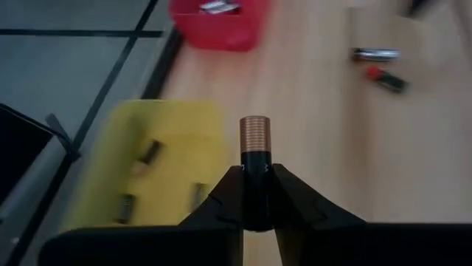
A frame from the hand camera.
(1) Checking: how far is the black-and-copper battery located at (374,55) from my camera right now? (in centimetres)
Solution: 28.6
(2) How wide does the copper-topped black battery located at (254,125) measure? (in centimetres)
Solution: 1.2
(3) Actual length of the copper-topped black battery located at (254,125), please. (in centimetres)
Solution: 4.6
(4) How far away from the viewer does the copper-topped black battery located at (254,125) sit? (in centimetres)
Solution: 10.1
